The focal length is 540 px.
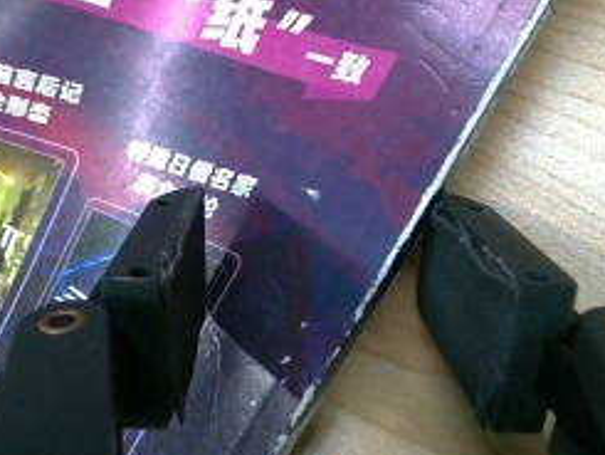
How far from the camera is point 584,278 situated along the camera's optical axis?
10.3cm

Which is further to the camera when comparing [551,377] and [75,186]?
[75,186]

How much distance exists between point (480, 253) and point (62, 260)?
8.6 cm

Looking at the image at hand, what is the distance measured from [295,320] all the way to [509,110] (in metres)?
0.061

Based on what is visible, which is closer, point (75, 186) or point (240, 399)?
point (240, 399)

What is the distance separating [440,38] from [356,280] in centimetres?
4.9

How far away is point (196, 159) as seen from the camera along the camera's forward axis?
111mm

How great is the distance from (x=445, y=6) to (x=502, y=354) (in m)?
0.067

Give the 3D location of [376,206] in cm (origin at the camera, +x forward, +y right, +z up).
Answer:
(9.8, 1.3, 0.4)

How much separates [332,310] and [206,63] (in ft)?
0.203

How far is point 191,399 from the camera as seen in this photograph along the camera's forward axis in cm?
9.7

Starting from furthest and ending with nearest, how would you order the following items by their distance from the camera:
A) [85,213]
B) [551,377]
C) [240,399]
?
1. [85,213]
2. [240,399]
3. [551,377]

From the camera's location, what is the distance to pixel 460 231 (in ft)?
0.279

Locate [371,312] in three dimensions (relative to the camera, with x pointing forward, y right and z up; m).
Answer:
(0.095, 0.012, -0.015)

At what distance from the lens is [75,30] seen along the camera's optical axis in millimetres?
128

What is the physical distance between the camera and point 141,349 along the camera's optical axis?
0.072 meters

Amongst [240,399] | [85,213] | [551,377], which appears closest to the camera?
[551,377]

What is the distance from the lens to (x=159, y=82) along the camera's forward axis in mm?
119

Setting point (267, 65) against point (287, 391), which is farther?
point (267, 65)

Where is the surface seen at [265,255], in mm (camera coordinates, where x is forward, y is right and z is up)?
(99, -7, -5)

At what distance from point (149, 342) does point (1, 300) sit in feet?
0.218

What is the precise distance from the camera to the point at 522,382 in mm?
75

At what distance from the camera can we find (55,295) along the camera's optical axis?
113mm
